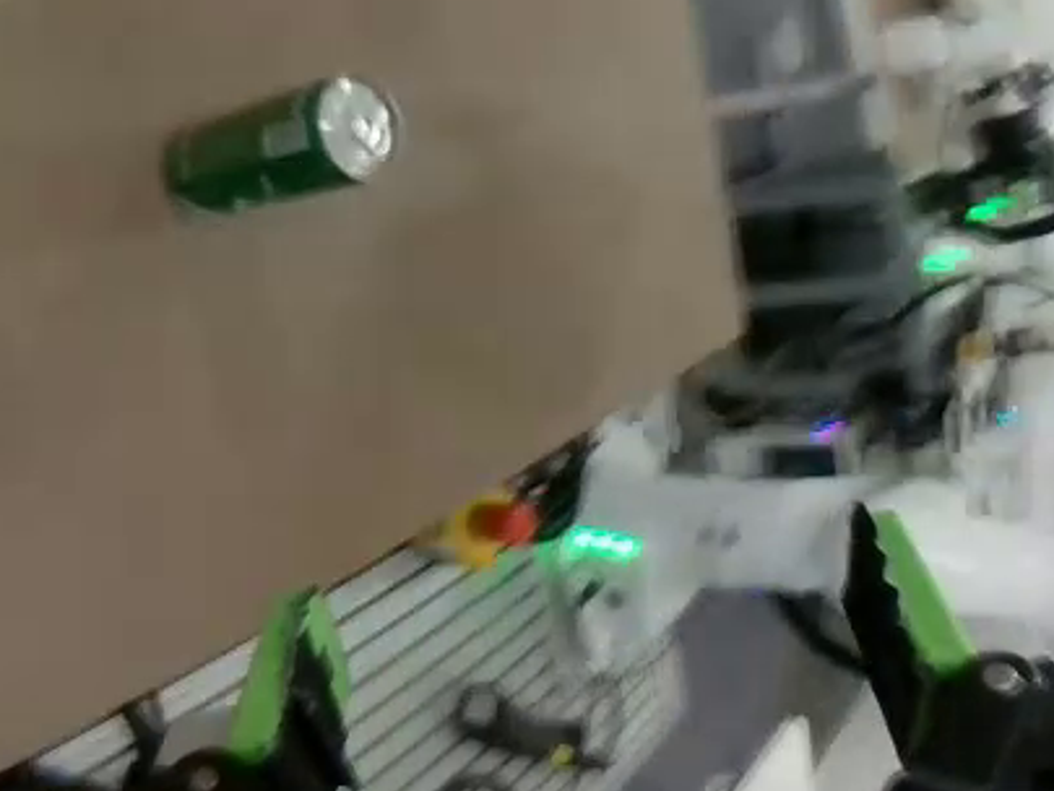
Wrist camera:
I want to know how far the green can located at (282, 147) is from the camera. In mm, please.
413 mm.

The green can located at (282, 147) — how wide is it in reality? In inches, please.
1.9 in.

